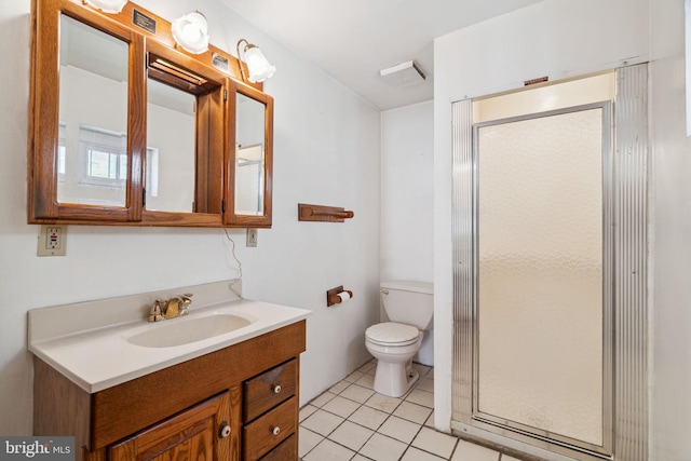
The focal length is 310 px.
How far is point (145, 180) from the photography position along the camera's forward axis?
4.02 ft

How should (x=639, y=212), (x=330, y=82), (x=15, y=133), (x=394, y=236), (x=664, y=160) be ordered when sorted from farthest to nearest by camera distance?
(x=394, y=236) > (x=330, y=82) > (x=639, y=212) > (x=664, y=160) > (x=15, y=133)

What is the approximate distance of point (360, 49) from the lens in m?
2.03

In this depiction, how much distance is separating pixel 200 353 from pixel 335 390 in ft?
5.27

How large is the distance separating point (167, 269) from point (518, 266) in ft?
5.80

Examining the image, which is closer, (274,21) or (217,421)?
(217,421)

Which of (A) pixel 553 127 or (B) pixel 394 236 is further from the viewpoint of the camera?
(B) pixel 394 236

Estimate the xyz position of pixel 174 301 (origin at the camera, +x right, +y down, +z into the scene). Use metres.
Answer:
(-0.72, 0.30, 1.33)

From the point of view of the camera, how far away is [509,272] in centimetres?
174

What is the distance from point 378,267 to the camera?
3.02 metres

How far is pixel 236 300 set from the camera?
1.64 meters

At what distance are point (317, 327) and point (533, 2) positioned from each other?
2.28m

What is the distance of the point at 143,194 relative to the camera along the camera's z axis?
3.95 ft

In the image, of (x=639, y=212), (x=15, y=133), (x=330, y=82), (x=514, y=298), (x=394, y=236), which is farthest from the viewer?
(x=394, y=236)

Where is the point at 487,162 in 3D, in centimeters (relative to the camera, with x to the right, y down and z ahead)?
(81, -39, 179)

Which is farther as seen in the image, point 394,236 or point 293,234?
point 394,236

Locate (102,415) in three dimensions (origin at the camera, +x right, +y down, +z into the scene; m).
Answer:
(-0.60, 0.46, 0.77)

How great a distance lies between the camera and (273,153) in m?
1.88

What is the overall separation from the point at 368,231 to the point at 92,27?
2.20 m

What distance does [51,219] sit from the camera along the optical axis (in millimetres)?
992

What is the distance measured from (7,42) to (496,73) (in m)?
2.05

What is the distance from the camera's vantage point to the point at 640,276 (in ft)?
4.65

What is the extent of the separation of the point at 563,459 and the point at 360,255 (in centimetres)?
177
